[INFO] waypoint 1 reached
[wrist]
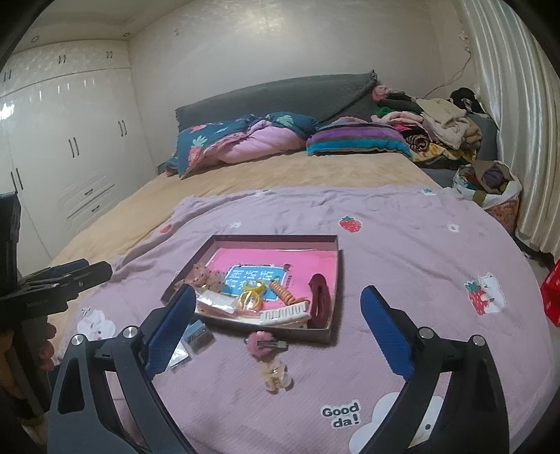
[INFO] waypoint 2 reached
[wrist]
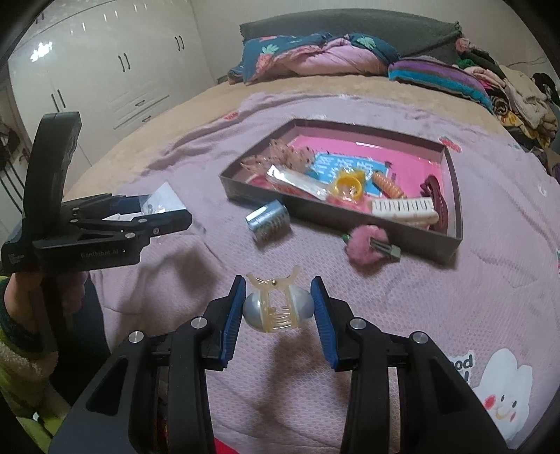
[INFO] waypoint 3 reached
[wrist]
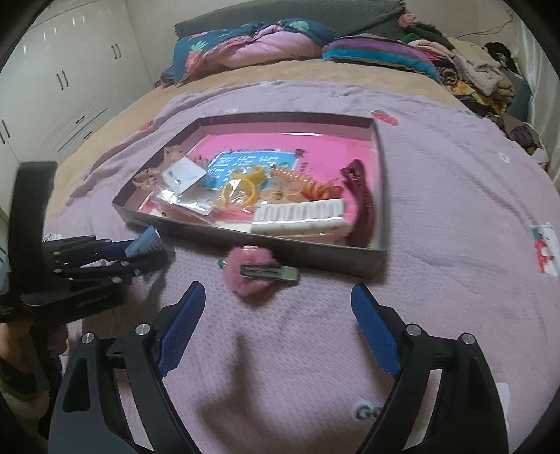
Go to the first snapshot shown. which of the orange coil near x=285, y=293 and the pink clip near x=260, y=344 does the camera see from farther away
the orange coil
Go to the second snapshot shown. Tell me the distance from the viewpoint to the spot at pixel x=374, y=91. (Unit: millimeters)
636 millimetres
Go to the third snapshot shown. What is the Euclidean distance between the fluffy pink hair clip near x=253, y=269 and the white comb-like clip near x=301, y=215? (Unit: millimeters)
51 millimetres
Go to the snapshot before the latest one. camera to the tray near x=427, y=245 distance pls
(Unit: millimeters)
171 millimetres
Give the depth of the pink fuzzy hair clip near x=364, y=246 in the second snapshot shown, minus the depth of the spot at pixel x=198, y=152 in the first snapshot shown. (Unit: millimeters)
-1106 millimetres
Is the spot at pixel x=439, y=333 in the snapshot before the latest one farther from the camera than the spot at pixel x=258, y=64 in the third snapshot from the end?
no
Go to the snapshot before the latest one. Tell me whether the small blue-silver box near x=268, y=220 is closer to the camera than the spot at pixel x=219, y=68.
yes
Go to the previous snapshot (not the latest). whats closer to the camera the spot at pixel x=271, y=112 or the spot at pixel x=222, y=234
the spot at pixel x=222, y=234
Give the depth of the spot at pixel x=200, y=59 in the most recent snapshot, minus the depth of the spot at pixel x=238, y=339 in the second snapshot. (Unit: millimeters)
697 millimetres
